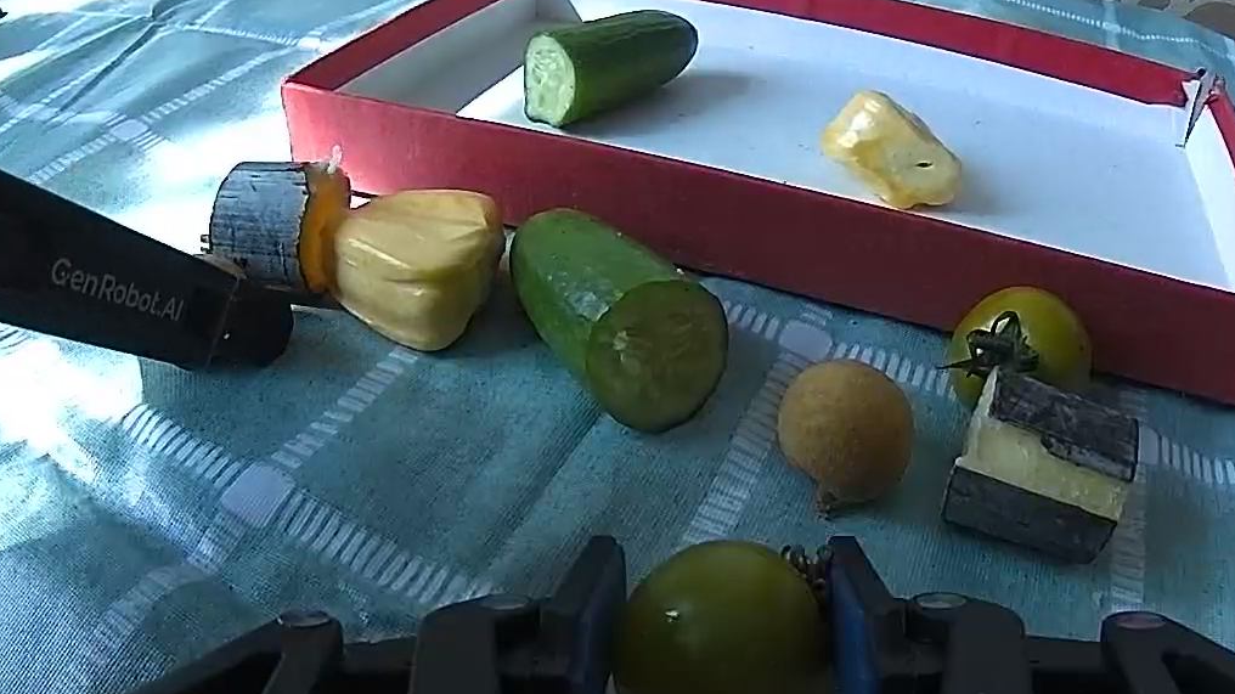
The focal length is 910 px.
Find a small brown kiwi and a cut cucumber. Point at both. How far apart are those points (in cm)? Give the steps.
Small brown kiwi: at (846, 424), depth ≈ 18.4 cm
Cut cucumber: at (637, 331), depth ≈ 19.1 cm
Gap in the image plane ≈ 4.7 cm
Depth gap = 19.1 - 18.4 = 0.7 cm
Straight-line distance = √(gap in the image plane² + depth gap²) = √(4.7² + 0.7²) = 4.8 cm
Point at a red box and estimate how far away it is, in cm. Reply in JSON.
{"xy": [1169, 243], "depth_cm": 29.5}
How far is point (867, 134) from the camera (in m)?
0.281
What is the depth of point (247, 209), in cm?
21.4
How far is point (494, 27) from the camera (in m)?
0.377
